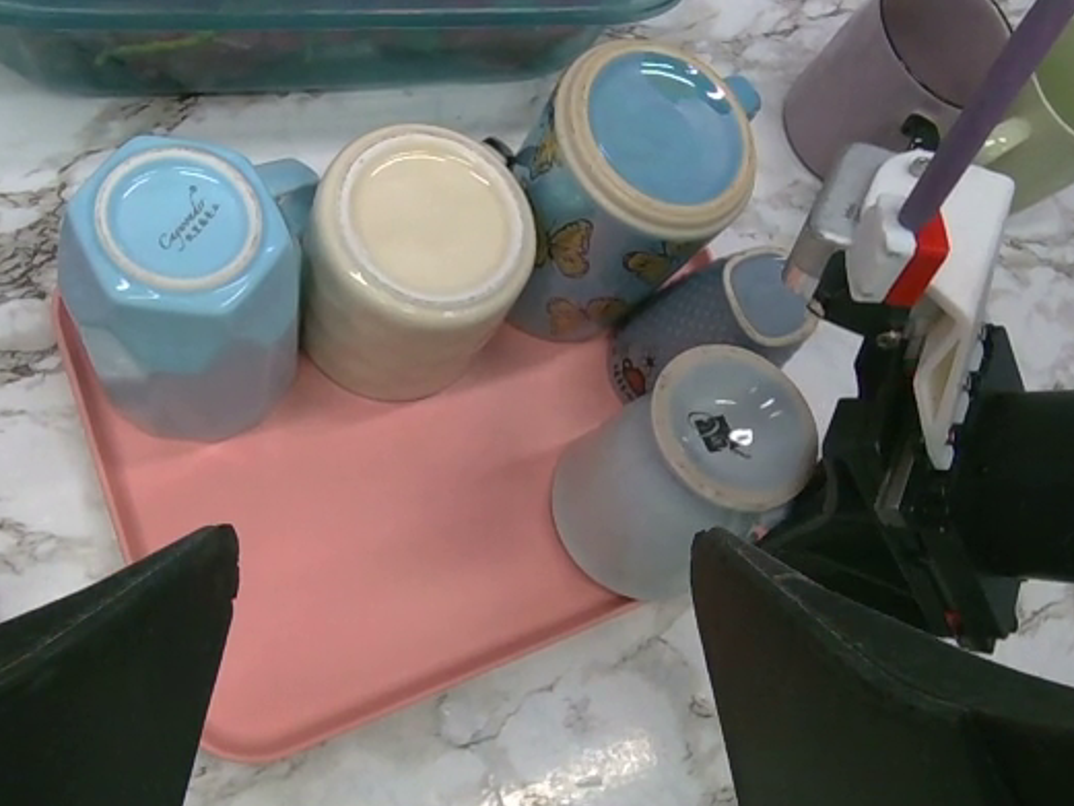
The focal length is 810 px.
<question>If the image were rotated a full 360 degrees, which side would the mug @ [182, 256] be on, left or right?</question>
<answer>left</answer>
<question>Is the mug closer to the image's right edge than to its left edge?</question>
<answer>no</answer>
